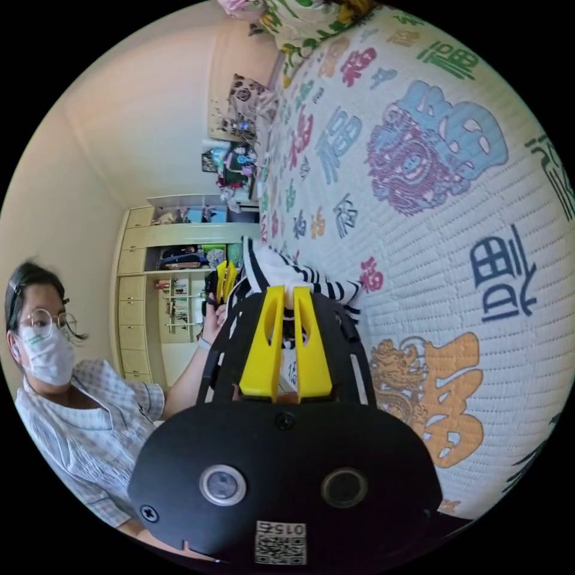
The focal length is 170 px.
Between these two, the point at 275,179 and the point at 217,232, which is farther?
the point at 217,232

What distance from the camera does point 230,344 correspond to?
76 mm

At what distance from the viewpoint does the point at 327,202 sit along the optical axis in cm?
29.2

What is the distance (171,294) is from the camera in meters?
2.686

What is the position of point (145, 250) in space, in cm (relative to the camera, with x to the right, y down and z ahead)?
(-246.7, -71.1, 224.7)

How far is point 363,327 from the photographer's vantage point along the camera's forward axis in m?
0.221

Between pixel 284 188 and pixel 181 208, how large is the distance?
10.317ft

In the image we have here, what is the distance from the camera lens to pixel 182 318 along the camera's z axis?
274.1 centimetres

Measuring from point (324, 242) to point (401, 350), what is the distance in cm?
23.2

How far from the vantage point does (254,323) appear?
0.088 metres

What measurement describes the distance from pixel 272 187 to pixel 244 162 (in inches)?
46.23

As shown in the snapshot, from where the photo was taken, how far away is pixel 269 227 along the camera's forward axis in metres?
0.831

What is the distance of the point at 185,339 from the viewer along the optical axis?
2787 millimetres

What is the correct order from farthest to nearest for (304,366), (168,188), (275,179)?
(168,188)
(275,179)
(304,366)

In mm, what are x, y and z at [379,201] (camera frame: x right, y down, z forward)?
(116, -115, 178)

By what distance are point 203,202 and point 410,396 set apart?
3.467 m

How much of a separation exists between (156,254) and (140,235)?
484 mm

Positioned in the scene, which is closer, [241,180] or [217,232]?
[241,180]

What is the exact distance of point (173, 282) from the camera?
9.009 ft

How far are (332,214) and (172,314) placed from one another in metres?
3.308

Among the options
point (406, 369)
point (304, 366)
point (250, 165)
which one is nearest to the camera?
point (304, 366)

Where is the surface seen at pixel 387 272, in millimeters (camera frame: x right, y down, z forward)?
(120, -23, 181)

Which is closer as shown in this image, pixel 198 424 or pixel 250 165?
pixel 198 424
